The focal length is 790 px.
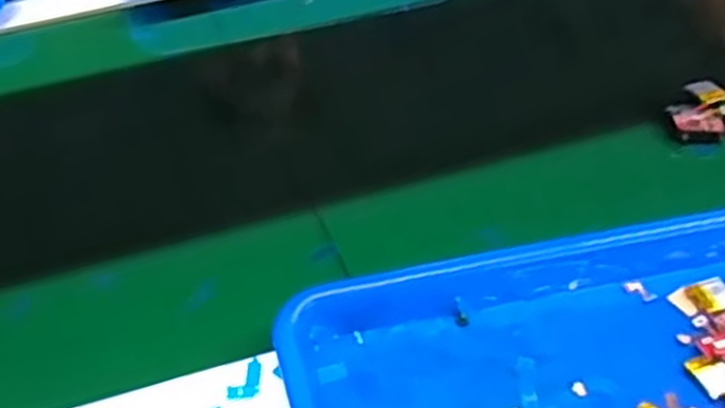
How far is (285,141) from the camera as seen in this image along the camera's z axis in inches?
44.26

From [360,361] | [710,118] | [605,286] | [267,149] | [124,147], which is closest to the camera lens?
[360,361]

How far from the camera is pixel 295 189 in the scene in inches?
44.65

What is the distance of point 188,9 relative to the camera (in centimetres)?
68.0

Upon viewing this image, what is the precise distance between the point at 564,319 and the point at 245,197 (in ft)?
2.389

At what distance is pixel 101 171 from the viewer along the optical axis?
1.020 meters

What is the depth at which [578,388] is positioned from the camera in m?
0.419

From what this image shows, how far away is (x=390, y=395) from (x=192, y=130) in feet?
2.374

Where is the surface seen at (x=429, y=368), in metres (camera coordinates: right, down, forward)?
(0.032, 0.085, 0.423)

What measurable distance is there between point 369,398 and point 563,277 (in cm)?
13.5

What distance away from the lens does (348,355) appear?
16.72 inches

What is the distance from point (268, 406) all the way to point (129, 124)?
69.0cm

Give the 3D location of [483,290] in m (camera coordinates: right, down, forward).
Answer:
(0.064, 0.047, 0.452)

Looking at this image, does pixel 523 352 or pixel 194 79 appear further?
pixel 194 79

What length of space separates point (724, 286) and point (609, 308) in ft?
0.201

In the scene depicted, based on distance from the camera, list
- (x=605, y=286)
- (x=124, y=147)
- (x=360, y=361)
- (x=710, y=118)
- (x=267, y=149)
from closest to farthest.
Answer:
(x=360, y=361), (x=605, y=286), (x=710, y=118), (x=124, y=147), (x=267, y=149)

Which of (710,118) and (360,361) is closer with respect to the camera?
(360,361)

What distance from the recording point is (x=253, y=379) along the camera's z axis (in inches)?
16.50

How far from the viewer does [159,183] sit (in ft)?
3.414

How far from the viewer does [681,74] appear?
4.923 ft

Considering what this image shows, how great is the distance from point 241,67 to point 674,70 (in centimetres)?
83.5

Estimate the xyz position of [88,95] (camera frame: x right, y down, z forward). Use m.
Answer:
(-0.361, -0.143, 0.990)

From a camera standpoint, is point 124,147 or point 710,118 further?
point 124,147
